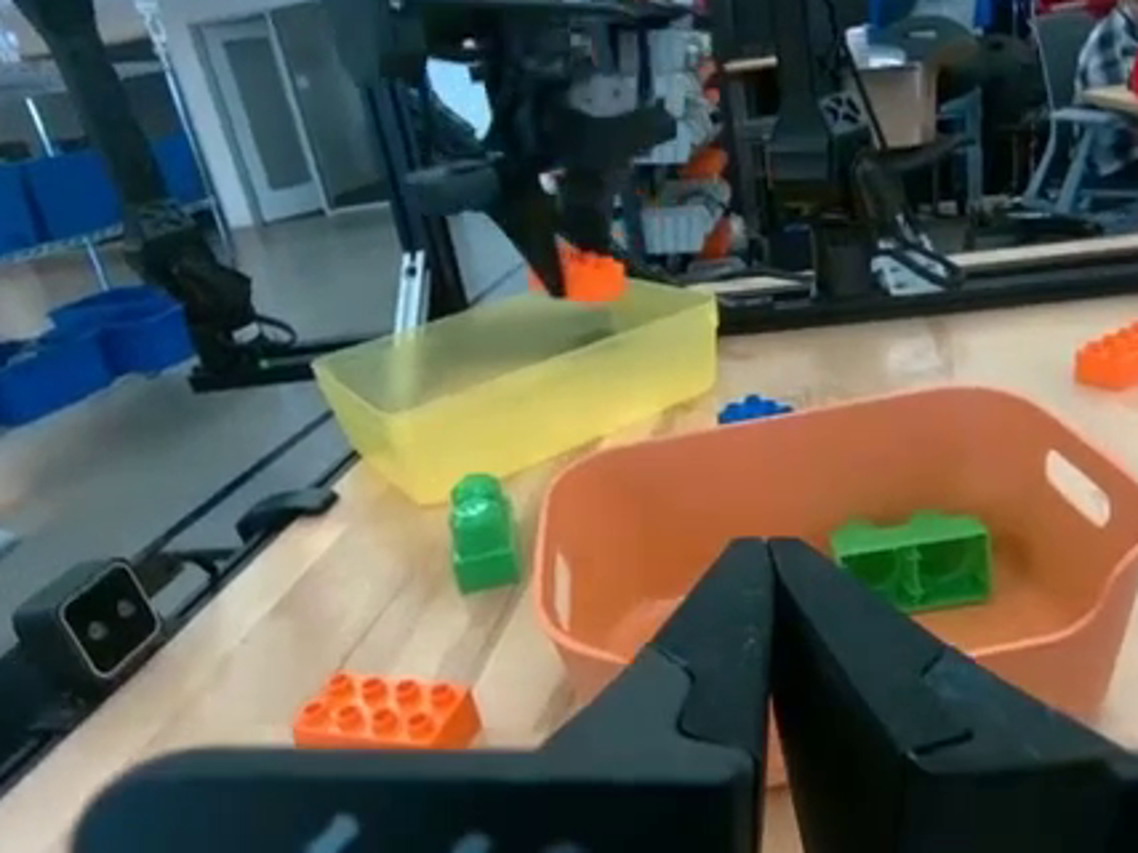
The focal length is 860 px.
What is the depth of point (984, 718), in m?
0.06
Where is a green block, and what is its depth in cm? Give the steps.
Location: (918, 561)
Edge pixels: (907, 519), (919, 609)
Apparent size = √((919 − 907)² + (609 − 519)²) = 91 px
True size ≈ 3.8 cm
Depth = focal length × true size ÷ apparent size = 860 × 3.8 ÷ 91 = 35.9 cm
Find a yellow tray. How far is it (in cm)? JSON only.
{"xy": [478, 393], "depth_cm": 52.2}
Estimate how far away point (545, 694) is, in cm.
35.3
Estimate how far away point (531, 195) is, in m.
0.51
